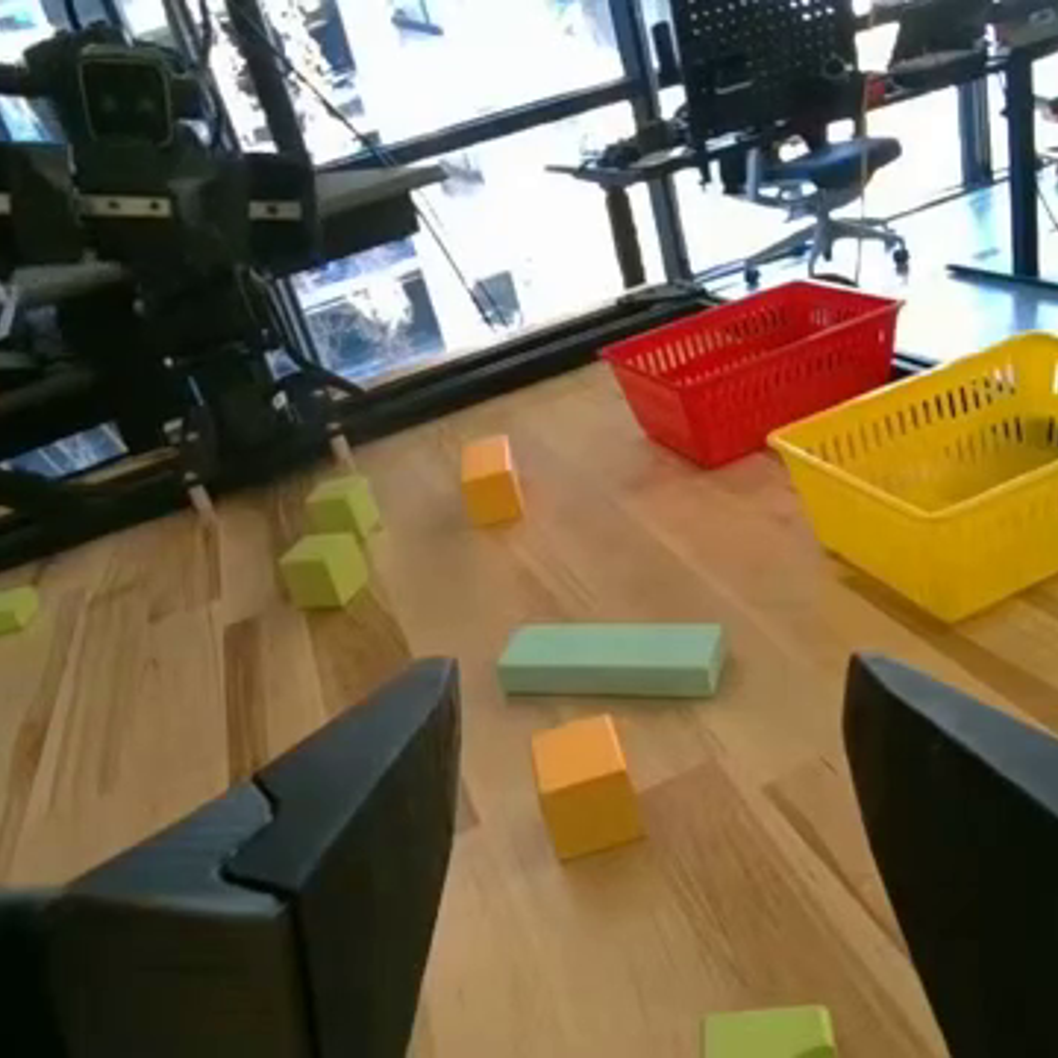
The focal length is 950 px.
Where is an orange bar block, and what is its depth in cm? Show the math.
Pixel: (586, 783)
Edges: (567, 724), (602, 851)
Apparent span = √((602 - 567)² + (851 - 724)²) = 132 px
True span ≈ 4.2 cm
Depth = focal length × true span / apparent span = 950 × 4.2 / 132 = 30.2 cm
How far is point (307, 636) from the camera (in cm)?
47.8
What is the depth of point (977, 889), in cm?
7.8
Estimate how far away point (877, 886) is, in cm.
27.1
